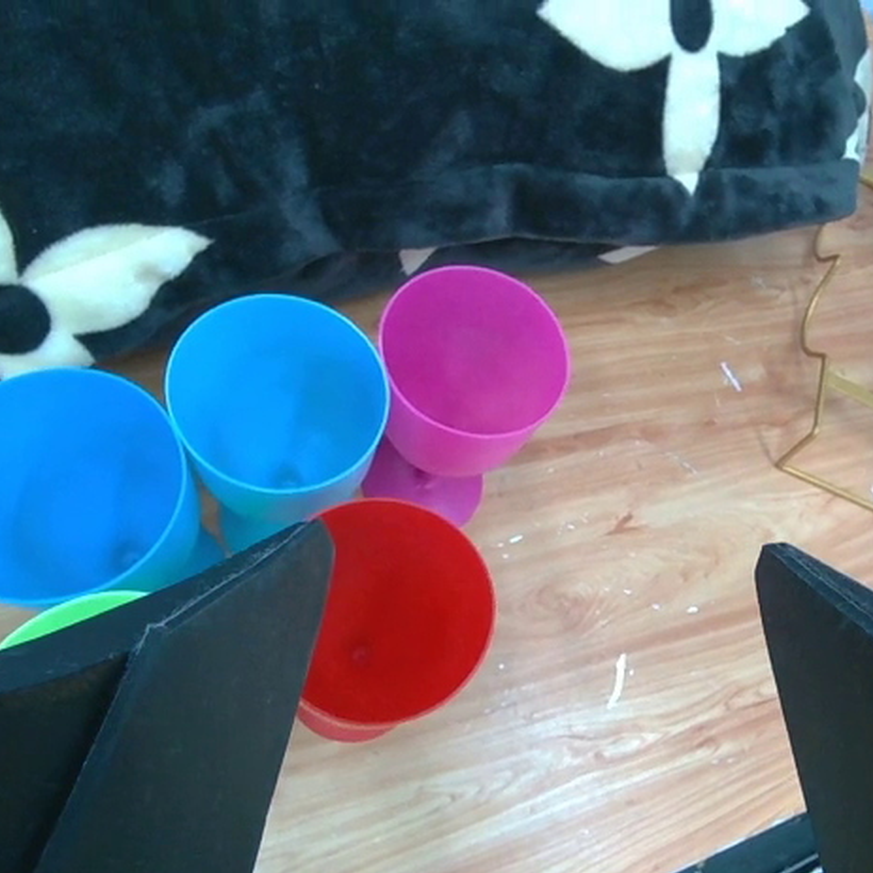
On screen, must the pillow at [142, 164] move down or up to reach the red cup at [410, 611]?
Down.
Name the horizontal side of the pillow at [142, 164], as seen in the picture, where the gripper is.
Right.
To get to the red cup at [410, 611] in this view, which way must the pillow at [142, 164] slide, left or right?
Right.
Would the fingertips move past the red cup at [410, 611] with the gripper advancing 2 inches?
No.
